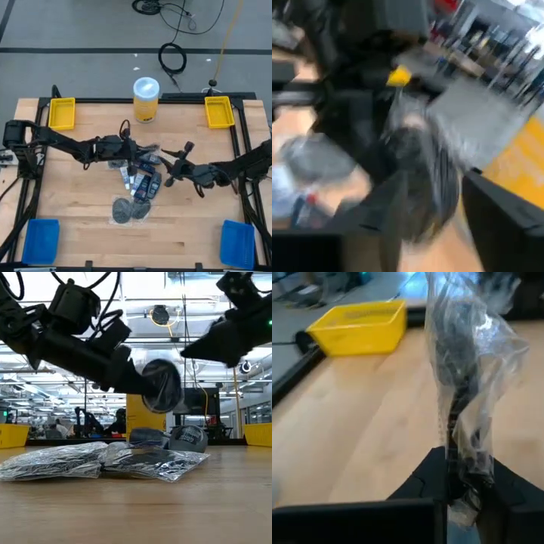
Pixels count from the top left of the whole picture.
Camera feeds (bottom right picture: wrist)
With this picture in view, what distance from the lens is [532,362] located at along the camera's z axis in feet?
1.057

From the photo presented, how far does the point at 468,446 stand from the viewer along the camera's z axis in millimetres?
74

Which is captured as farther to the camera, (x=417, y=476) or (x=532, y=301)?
(x=532, y=301)

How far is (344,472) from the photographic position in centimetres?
25.4

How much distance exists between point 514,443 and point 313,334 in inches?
14.78

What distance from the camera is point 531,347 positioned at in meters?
0.352

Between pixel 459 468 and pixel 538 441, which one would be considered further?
pixel 538 441

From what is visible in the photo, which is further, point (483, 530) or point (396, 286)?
point (396, 286)

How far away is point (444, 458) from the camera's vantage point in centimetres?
8.7

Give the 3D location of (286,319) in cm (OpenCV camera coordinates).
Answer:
(-173.6, -127.5, 371.6)

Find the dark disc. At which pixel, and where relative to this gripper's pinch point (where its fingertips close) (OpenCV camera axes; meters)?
(455,401), offset (-0.007, -0.022, -0.032)

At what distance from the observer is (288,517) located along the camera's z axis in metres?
0.038

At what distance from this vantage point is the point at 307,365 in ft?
1.421

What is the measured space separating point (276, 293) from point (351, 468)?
5211 mm

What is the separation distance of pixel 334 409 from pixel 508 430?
0.729 feet

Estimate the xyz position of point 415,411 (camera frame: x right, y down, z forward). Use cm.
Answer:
(1.1, 0.4, 30.0)

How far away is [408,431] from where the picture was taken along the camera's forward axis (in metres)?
0.276

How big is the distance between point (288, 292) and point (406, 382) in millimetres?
4783
